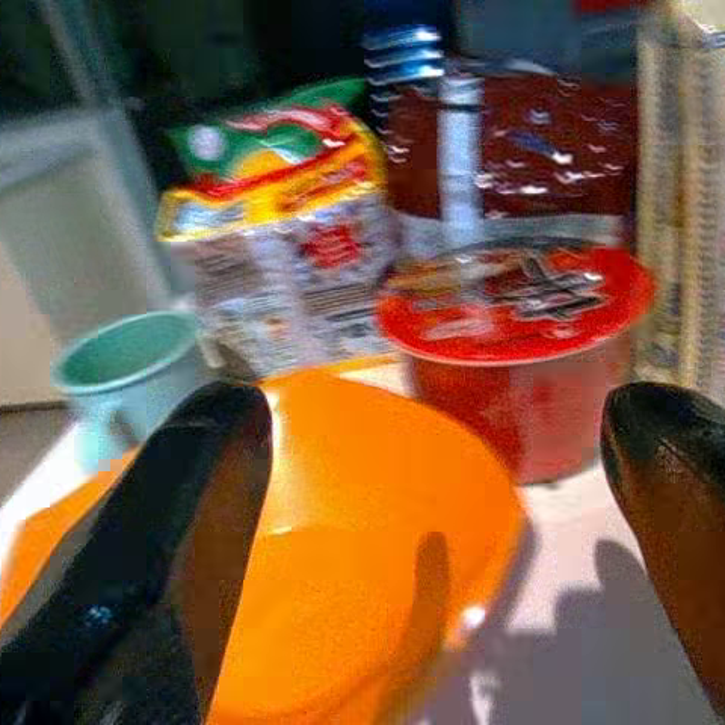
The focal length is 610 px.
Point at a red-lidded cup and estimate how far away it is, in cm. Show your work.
Pixel: (514, 339)
Edge pixels: (407, 365), (629, 365)
Size in the image = 629 − 407 = 222 px
Real size ≈ 9.7 cm
Depth = focal length × real size / size in the image = 610 × 9.7 / 222 = 26.7 cm
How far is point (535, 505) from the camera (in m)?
0.279
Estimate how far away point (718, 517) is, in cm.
6.9
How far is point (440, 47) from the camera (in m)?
0.407
